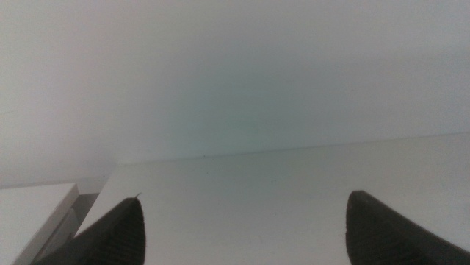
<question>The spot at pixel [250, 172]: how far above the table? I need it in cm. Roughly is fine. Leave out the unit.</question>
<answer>0</answer>
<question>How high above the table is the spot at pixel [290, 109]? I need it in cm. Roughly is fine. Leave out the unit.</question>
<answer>8</answer>
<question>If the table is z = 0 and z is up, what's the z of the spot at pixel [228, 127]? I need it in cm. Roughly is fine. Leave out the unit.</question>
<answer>6</answer>
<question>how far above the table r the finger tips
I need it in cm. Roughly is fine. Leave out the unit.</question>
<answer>21</answer>
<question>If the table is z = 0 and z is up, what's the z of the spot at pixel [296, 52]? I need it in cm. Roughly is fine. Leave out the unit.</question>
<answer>19</answer>
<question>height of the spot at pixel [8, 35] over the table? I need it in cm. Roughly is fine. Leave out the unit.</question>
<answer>26</answer>
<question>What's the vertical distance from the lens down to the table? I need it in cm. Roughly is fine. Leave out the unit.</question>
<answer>29</answer>
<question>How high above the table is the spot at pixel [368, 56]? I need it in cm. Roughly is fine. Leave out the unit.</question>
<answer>17</answer>
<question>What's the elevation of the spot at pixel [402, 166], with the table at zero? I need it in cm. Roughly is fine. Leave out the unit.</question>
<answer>0</answer>
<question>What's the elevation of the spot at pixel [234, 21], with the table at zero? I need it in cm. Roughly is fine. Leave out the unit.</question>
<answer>25</answer>
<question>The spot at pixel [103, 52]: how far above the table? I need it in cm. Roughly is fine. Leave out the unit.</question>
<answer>22</answer>
